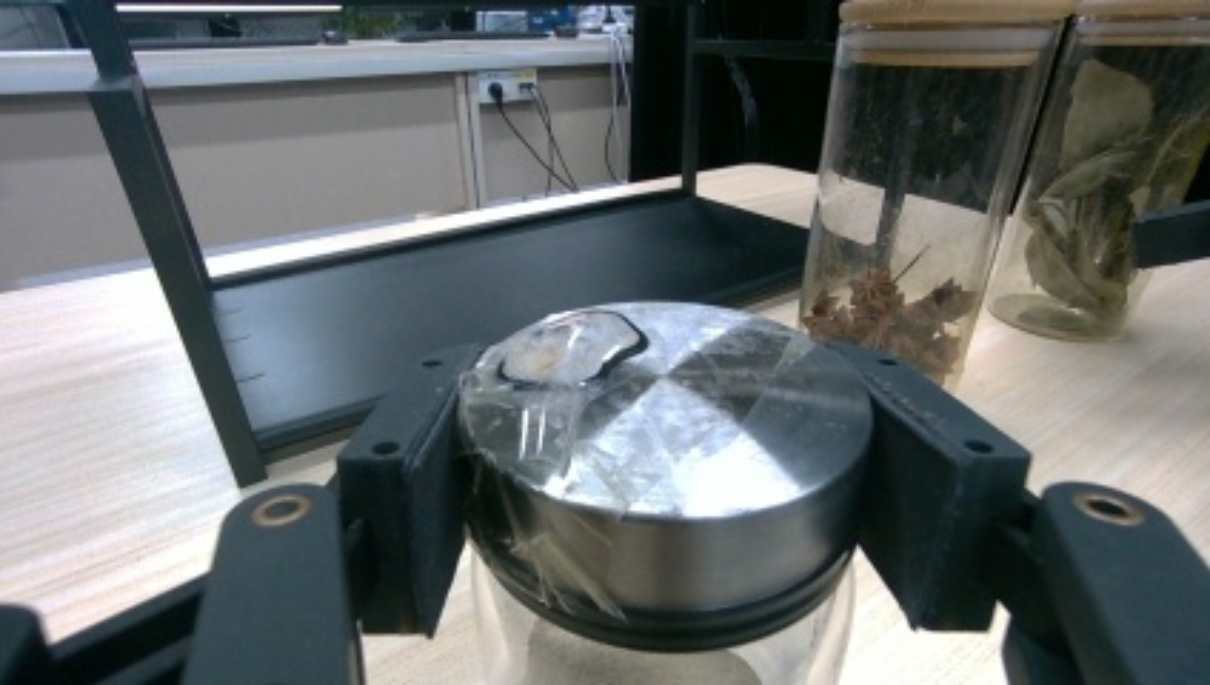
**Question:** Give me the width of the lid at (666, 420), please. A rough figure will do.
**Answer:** 39 millimetres.

